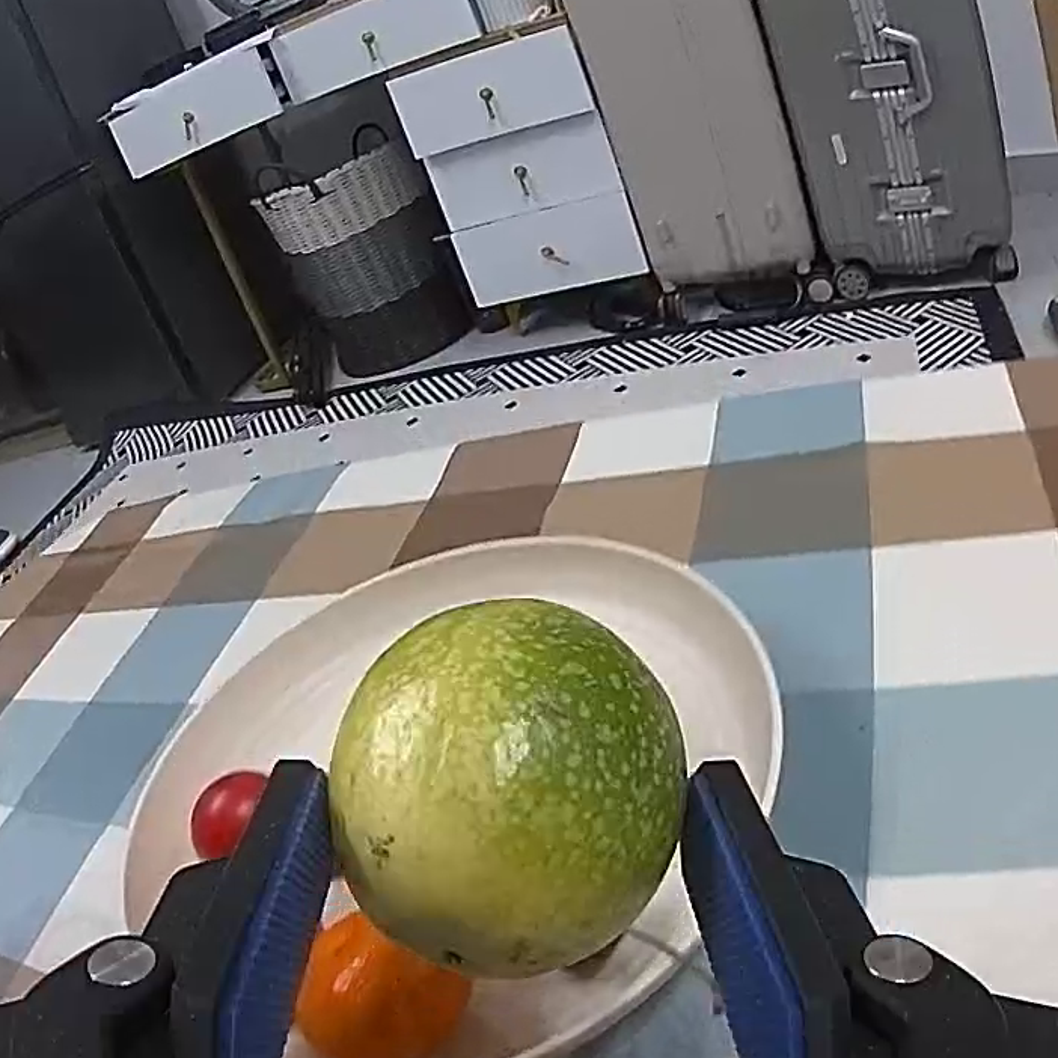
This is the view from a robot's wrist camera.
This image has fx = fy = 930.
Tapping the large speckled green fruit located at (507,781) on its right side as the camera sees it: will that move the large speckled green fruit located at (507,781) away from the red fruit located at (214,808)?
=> no
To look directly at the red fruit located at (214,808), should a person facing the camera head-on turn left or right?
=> right
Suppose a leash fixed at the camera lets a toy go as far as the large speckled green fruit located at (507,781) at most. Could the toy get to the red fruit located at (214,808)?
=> no
